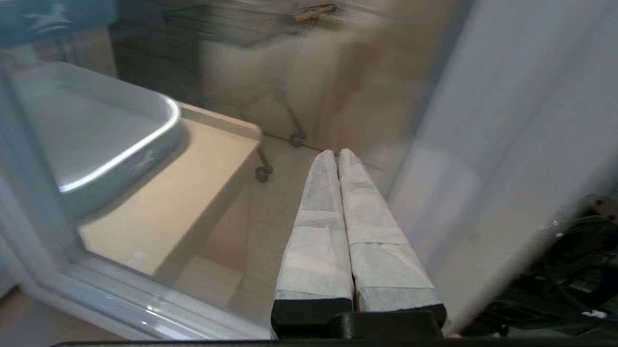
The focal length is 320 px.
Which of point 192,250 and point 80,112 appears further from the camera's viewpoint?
point 80,112

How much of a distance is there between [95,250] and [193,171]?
0.703 ft

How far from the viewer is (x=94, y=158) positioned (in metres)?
0.580

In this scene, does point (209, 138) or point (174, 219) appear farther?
point (209, 138)

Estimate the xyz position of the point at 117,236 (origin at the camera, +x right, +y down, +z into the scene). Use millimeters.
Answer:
(-281, 93, 465)

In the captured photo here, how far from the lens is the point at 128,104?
689 mm

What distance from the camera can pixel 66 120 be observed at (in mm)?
658

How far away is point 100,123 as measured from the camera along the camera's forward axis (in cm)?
66.8

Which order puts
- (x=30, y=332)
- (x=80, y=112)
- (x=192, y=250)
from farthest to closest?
(x=80, y=112), (x=192, y=250), (x=30, y=332)

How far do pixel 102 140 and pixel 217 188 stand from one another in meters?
0.263

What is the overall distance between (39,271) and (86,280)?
0.159 feet

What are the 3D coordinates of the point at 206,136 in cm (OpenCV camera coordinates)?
(-22.6, -8.1, 70.2)

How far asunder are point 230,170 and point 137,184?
162mm

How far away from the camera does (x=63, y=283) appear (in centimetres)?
34.8

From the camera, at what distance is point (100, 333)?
36.5 cm

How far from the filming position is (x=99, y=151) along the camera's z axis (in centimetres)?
59.7

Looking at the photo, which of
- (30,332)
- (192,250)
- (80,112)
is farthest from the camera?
(80,112)

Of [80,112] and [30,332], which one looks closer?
[30,332]

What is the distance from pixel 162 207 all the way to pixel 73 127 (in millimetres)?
303

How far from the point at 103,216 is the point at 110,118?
0.293m

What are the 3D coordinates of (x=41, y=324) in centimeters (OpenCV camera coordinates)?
(-30.3, 17.1, 35.7)

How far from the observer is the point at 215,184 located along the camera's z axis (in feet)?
1.928

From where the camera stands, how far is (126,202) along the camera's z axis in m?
0.519
